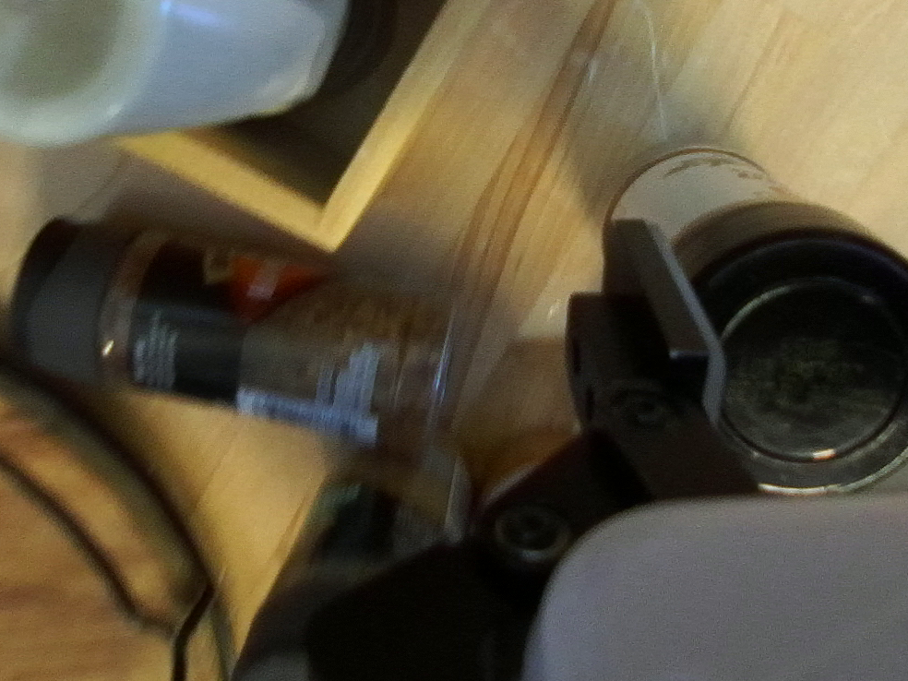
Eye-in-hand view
[request] What width must the gripper clear to close on the spice bottle @ (157, 312) (inches)?
[reply] roughly 1.5in
[request] What is the true length of the spice bottle @ (157, 312), not its size in pixels (inches)?
[reply] roughly 4.4in
[request] what depth is the spice bottle @ (157, 312) at
Measure in inches.
[reply] roughly 9.6in
